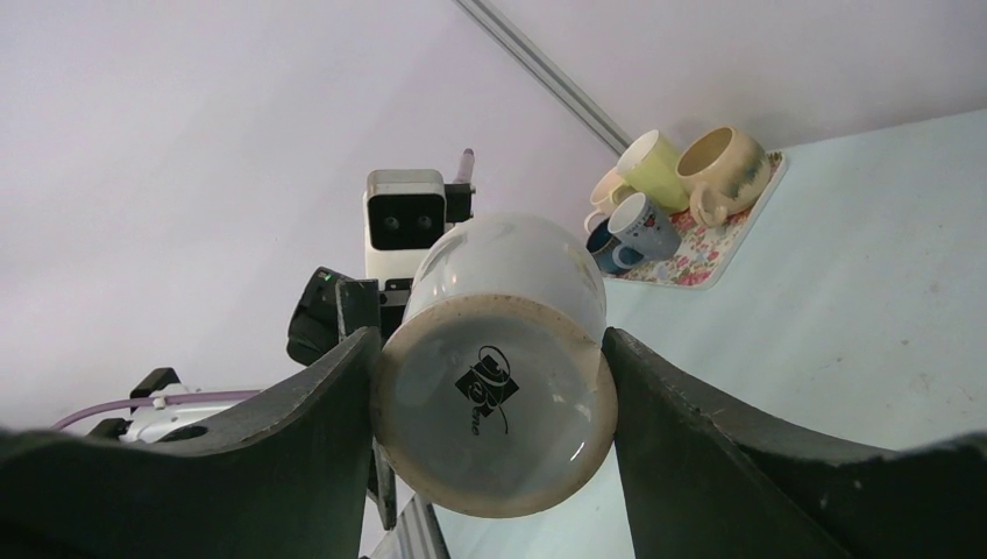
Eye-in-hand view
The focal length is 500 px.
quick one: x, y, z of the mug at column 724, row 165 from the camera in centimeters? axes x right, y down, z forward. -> 26.9, -13.7, 59.1
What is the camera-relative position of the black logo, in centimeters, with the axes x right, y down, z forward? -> -0.2, 2.5, 12.3
